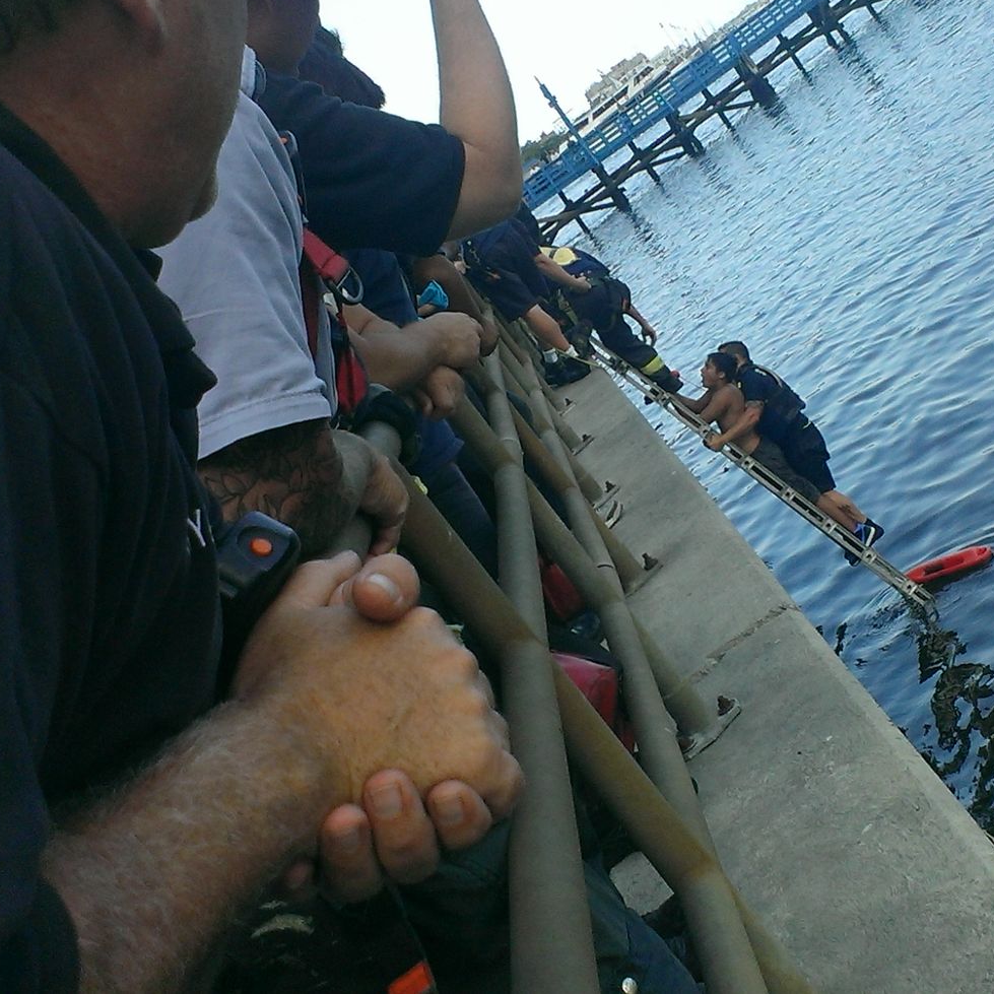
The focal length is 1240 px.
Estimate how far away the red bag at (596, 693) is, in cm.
289.5
